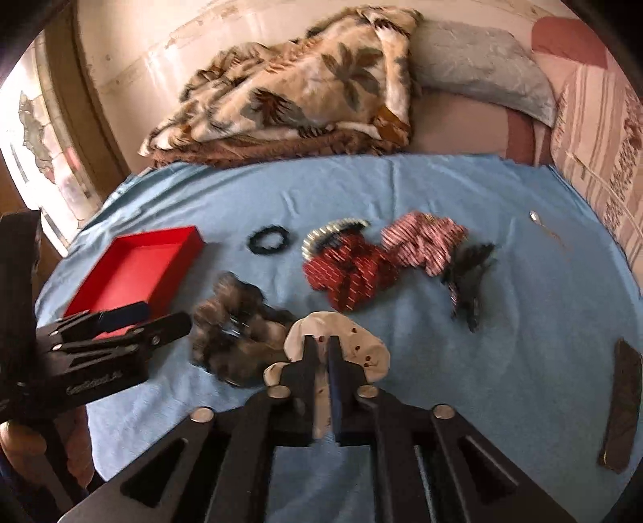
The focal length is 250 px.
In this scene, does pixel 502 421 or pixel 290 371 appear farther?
pixel 502 421

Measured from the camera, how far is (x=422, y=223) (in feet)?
0.835

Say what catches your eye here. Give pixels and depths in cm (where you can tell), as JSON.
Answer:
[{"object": "small pin", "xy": [539, 221]}, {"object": "white spotted scrunchie", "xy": [362, 350], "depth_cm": 13.7}]

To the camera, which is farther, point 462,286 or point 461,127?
point 461,127

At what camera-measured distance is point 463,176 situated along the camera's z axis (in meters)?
0.370

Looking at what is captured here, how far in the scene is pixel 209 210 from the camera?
1.393 feet

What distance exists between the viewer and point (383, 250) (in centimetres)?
25.6

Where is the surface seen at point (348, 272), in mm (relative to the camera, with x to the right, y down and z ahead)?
(30, -5, 237)

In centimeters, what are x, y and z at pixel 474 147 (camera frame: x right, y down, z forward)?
(36.0, -30.1, 42.4)

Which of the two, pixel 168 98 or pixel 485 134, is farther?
pixel 168 98

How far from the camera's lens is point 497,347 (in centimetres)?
17.8

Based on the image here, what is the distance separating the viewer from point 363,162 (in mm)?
451

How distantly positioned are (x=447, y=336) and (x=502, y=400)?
0.084 meters

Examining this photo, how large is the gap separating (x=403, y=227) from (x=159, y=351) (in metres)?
0.312

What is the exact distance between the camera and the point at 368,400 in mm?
72

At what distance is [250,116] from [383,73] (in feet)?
0.968

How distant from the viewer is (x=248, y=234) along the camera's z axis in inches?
13.78

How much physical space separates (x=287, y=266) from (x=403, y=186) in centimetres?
23.7
